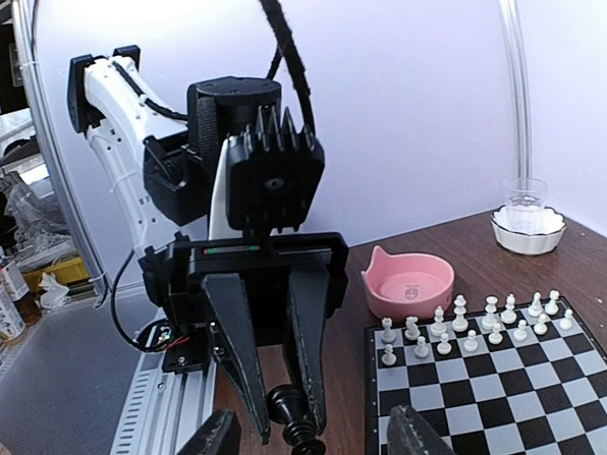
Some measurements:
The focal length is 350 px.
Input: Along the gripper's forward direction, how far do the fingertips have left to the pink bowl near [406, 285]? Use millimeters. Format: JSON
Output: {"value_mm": 364}
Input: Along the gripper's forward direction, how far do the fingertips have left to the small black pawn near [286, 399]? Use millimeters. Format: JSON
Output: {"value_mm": 36}
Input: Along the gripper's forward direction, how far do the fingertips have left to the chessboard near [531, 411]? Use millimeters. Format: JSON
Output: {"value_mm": 101}
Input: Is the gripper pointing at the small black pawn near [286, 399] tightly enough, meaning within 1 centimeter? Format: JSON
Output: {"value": false}
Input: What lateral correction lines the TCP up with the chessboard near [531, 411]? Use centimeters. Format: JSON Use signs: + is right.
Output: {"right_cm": 20.4}
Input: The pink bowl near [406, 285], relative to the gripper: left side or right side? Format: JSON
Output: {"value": "right"}
